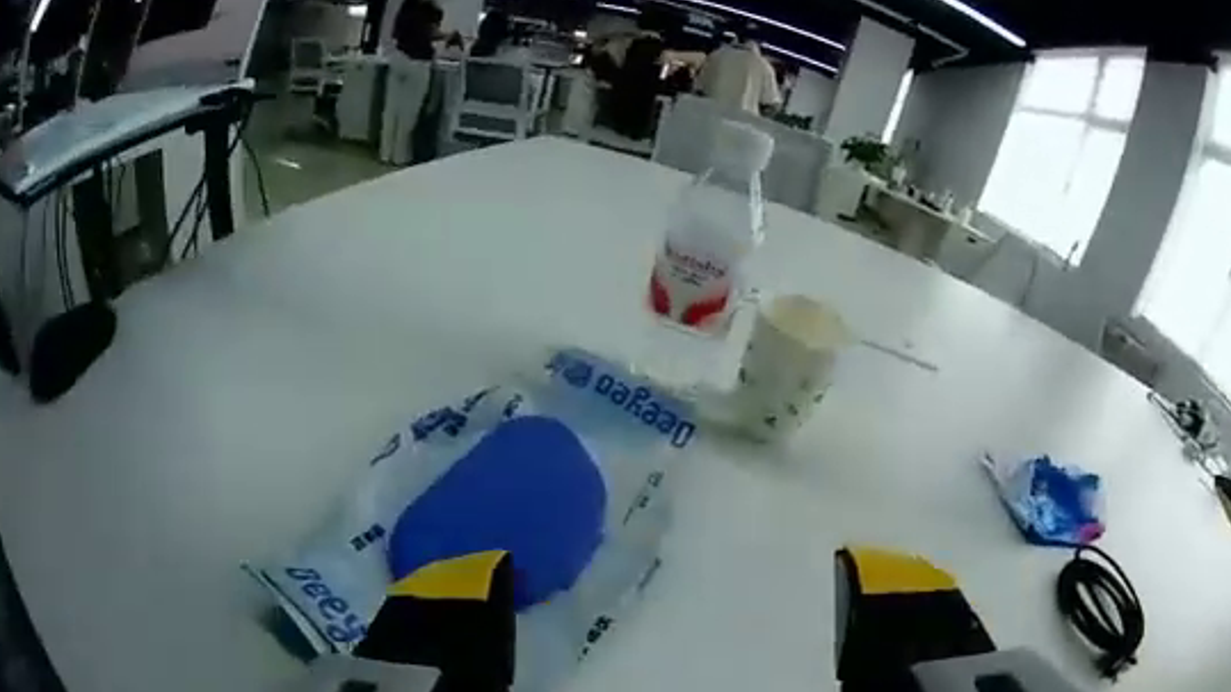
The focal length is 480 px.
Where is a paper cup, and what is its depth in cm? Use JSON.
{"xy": [800, 336], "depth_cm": 26.9}
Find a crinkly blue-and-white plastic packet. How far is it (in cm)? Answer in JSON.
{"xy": [576, 451], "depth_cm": 22.3}
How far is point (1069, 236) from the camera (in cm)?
248.5
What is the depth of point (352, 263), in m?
0.344
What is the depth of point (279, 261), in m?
0.311
